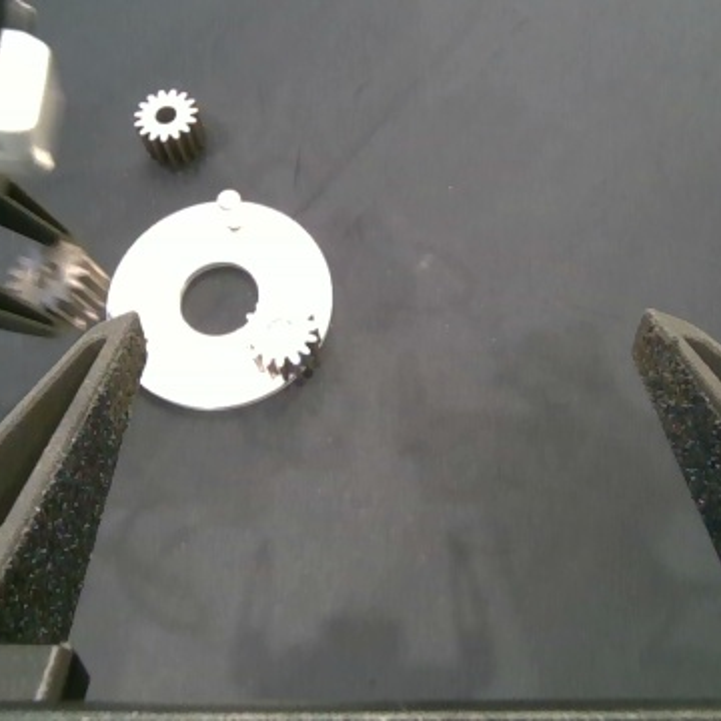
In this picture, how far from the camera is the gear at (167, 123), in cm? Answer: 43.9 cm
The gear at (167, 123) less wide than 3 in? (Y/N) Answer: Y
